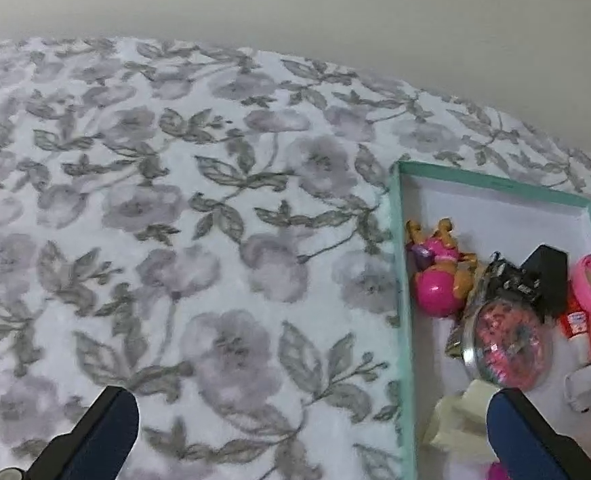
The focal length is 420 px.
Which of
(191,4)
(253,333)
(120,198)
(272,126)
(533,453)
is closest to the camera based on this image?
(533,453)

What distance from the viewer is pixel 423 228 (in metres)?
0.351

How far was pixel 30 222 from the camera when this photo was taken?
0.334m

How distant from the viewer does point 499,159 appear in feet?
1.361

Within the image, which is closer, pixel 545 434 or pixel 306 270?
pixel 545 434

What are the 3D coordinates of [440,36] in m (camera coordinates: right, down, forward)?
(0.176, -0.255, 0.450)

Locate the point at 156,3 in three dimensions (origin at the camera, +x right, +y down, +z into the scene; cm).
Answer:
(-19.7, -33.6, 49.8)

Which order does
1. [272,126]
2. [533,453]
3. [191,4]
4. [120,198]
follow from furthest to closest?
[191,4], [272,126], [120,198], [533,453]

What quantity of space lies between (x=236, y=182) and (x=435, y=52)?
30.9 cm

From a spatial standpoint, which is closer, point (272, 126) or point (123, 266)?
point (123, 266)

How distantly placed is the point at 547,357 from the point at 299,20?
18.52 inches

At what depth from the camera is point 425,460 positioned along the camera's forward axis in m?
0.246

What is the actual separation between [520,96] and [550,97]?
0.043 m

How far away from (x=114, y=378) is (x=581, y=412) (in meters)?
0.366

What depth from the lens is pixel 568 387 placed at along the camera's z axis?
0.258m

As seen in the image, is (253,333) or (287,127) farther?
(287,127)

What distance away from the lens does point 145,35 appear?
54.0cm

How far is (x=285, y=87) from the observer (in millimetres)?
451

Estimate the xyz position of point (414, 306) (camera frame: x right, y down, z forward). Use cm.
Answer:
(9.1, 5.1, 30.8)

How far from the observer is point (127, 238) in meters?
0.330

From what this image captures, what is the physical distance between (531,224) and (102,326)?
0.395m

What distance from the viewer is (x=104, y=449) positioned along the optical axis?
0.083m

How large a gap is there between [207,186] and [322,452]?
0.241 meters
